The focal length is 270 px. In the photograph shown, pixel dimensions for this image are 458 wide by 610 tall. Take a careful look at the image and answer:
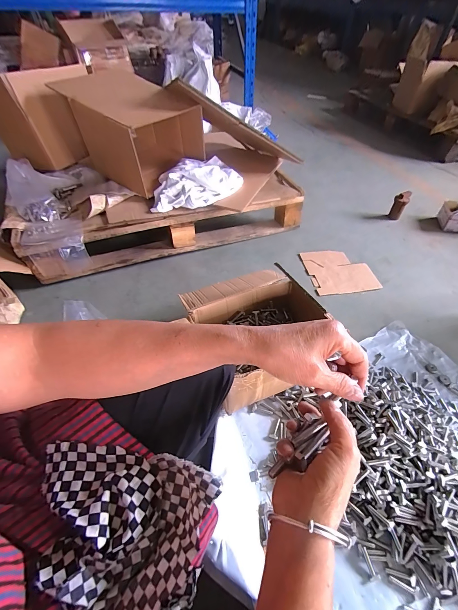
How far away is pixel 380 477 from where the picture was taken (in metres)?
0.54

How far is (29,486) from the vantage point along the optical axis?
0.920 ft

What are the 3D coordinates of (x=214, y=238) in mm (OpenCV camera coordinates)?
(-55, -277, 1226)

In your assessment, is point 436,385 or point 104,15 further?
point 104,15

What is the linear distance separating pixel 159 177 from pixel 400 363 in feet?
3.61

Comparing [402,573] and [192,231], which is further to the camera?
[192,231]

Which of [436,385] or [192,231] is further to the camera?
[192,231]

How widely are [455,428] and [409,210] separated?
1192 millimetres

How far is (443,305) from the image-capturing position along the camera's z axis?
3.129 ft

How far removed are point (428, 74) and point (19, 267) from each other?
2824 millimetres

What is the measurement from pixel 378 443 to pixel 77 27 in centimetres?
283.4

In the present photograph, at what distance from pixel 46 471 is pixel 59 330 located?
0.484 ft

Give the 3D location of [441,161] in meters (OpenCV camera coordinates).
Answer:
(1.487, -0.987, 1.910)

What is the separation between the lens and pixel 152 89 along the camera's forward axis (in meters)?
1.12

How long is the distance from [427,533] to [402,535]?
0.05 m

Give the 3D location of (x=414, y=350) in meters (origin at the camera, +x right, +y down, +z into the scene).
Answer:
(0.592, 0.148, 0.820)

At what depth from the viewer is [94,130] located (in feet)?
3.46

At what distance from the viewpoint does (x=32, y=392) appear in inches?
10.47

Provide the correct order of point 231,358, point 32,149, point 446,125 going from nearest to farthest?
point 231,358 → point 32,149 → point 446,125

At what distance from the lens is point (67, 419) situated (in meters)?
0.30

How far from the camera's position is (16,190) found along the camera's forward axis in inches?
38.42

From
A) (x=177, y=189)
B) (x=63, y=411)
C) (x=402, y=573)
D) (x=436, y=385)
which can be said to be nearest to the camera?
(x=63, y=411)

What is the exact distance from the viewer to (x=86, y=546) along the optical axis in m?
0.24
